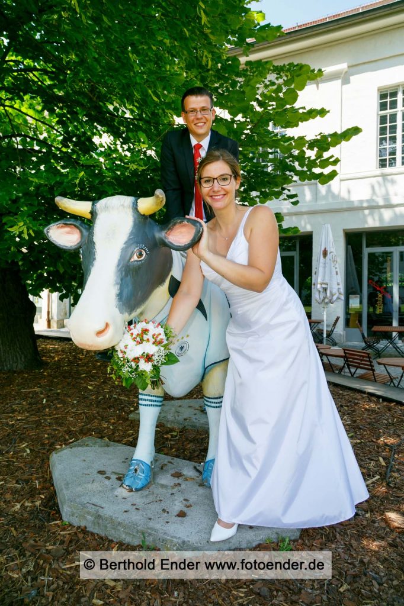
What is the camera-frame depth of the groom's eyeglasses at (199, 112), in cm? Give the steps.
Opposite edges: (183, 112), (211, 109)
True size across the view ≈ 17.4 cm
Size in pixels = √((211 - 183)² + (112 - 109)²) = 28 px
Focal length ≈ 420 px
Distance = focal length · true size / size in pixels = 420 · 17.4 / 28 = 261.0 cm
